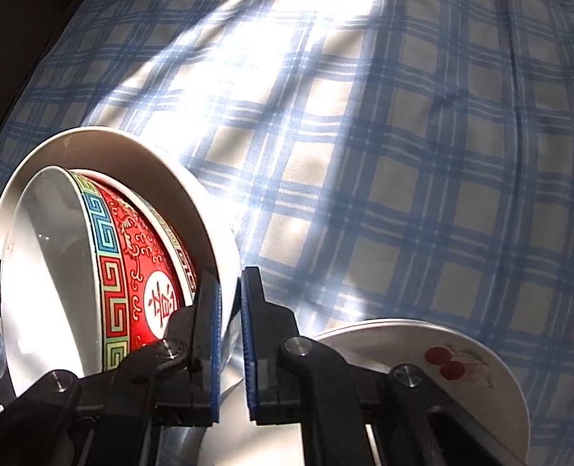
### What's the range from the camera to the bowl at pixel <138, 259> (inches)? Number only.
4.4

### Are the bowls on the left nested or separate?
Nested together

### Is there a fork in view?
No, there isn't one.

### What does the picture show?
A black gripper holds the edge of a white bowl with patterned bowls nested inside it, next to a white dish with a cherry design on a blue and white checked cloth.

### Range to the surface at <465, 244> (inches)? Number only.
7.9

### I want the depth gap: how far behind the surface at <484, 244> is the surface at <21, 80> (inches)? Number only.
26.0

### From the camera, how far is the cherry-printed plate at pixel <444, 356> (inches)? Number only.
6.8

